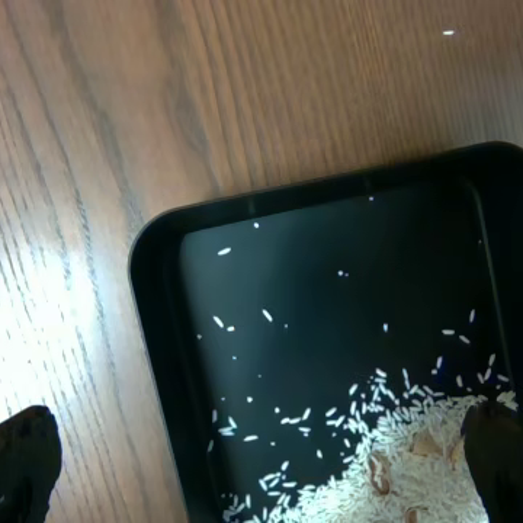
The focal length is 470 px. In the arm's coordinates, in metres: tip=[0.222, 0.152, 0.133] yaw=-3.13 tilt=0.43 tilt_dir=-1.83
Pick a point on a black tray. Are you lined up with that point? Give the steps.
Black tray: at (435, 230)
Going straight down, the gripper lands at: (224, 318)
Gap right in the image ≈ 0.108 m
Gap up in the image ≈ 0.044 m
Image right, in the arm's axes = (cos(yaw), sin(yaw)) = (cos(-3.13), sin(-3.13)) = (-1.000, -0.012)
Image up, in the arm's axes = (-sin(yaw), cos(yaw)) = (0.012, -1.000)
Move = gap right · image right + gap up · image up = 0.108 · (-1.000, -0.012) + 0.044 · (0.012, -1.000) = (-0.107, -0.045) m
Target = tip + move = (0.222, 0.152) + (-0.107, -0.045) = (0.115, 0.107) m
Length of the move = √((-0.107)² + (-0.045)²) = 0.116 m
Lined up (within 0.02 m)? 0.116 ≥ 0.02, so no
